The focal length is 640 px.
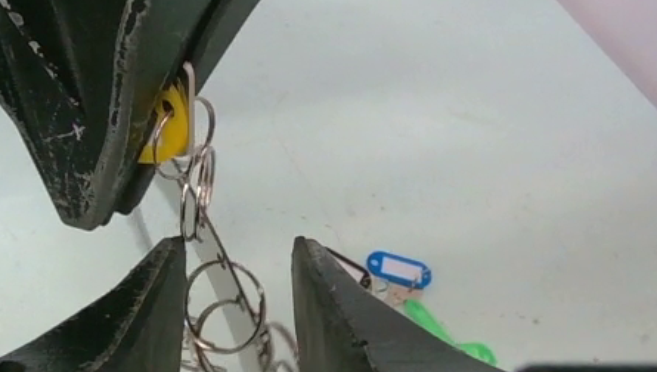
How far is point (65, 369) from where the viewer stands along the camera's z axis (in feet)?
0.230

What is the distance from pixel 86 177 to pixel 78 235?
0.329 metres

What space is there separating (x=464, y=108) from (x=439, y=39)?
0.097 metres

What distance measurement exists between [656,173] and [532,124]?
0.120 meters

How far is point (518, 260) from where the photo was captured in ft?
1.728

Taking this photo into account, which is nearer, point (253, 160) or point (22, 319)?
point (22, 319)

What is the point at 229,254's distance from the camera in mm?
457

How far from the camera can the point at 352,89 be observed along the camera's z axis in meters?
0.596

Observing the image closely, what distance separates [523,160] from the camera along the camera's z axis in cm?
59.6

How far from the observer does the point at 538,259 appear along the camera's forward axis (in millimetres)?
533

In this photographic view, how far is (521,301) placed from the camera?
0.504 meters

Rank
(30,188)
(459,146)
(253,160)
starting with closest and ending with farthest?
(30,188), (253,160), (459,146)

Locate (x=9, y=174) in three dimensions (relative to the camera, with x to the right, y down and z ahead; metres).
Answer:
(-0.238, -0.008, 0.447)

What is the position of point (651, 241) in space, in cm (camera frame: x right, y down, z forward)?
(27.0, 4.6, 57.7)

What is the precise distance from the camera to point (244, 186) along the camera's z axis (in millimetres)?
498

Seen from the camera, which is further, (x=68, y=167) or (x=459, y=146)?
(x=459, y=146)

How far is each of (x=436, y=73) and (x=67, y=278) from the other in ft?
1.311

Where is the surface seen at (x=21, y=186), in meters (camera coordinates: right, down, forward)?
(-0.227, 0.001, 0.444)

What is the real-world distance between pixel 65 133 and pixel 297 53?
49.0 centimetres

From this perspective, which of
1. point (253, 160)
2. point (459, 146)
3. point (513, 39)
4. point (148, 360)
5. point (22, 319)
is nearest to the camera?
point (148, 360)

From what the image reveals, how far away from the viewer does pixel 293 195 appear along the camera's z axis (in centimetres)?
50.5

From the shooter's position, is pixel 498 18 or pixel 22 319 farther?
pixel 498 18

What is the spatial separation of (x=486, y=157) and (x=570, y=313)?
15.1 cm
